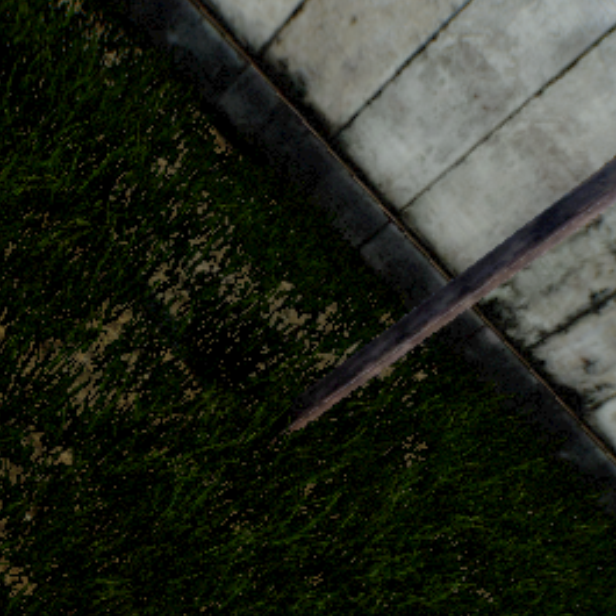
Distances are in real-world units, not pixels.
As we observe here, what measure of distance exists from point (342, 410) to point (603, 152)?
4.32m

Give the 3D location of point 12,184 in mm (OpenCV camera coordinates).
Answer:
(-1960, -777, 4927)

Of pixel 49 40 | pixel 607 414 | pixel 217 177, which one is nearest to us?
pixel 49 40

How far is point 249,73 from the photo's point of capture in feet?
29.5

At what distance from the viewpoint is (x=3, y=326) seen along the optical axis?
457cm

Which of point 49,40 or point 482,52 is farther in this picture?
point 482,52

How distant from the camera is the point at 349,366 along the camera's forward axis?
544 cm

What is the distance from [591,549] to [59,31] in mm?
8130

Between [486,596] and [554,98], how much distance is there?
5.26 m

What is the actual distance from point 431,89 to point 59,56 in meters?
3.97

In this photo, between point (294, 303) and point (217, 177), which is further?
point (217, 177)

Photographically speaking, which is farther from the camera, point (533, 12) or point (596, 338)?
point (596, 338)

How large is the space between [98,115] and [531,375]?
20.9 feet

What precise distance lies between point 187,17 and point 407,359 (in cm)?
454

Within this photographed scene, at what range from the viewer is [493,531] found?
710 cm

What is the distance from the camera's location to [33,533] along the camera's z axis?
12.1ft

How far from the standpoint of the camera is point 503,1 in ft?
27.6

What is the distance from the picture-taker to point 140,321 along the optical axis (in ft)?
17.7

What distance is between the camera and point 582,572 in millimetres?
8719

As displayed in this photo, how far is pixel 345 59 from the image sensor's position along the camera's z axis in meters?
8.84

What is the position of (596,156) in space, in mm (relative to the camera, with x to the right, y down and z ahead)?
(3063, -1521, 8907)

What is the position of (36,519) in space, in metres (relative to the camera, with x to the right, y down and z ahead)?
(-1.42, 1.11, 3.62)

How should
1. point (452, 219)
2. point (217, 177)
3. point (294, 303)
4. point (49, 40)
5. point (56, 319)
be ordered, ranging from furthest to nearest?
point (452, 219), point (217, 177), point (294, 303), point (49, 40), point (56, 319)
